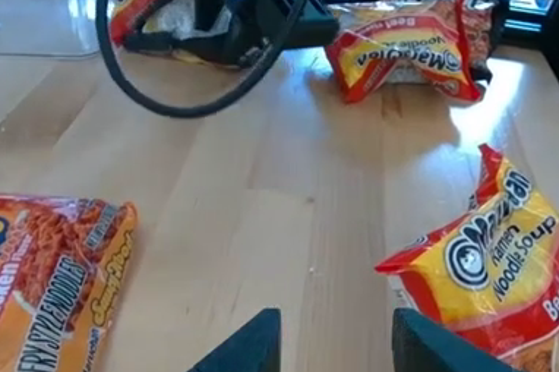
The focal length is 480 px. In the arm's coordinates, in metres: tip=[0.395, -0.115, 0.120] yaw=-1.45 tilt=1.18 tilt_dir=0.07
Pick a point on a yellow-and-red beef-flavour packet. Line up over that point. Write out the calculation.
Yellow-and-red beef-flavour packet: at (514, 274)
Going straight down, the gripper lands: below the image
Error right in the image ≈ 0.100 m
Error up in the image ≈ 0.084 m
Image right, in the arm's axes = (cos(yaw), sin(yaw)) = (cos(-1.45), sin(-1.45)) = (0.121, -0.993)
Image up, in the arm's axes = (-sin(yaw), cos(yaw)) = (0.993, 0.121)
Move = error right × image right + error up × image up = 0.100 × (0.121, -0.993) + 0.084 × (0.993, 0.121) = (0.096, -0.089) m
Goal = tip + move = (0.395, -0.115) + (0.096, -0.089) = (0.491, -0.204) m
Length of the move = √(0.096² + (-0.089)²) = 0.131 m
Lined up before the move (within 0.02 m)? 0.131 ≥ 0.02, so no
